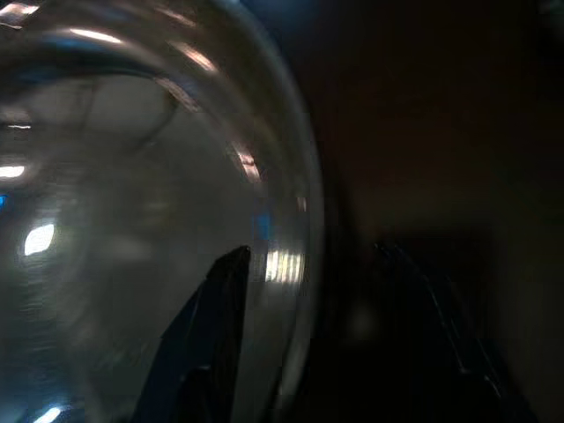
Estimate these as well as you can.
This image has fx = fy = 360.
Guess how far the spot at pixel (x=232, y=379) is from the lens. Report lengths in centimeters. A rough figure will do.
Around 8 centimeters.

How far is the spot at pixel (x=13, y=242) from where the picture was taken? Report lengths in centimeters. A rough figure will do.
Around 14 centimeters.

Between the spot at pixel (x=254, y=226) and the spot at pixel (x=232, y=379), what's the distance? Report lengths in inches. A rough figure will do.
Around 2 inches.

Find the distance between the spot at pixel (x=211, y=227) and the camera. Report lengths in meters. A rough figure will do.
Around 0.12 meters.

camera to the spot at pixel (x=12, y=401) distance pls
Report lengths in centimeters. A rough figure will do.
Around 12 centimeters.

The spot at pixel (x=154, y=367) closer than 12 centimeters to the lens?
Yep.

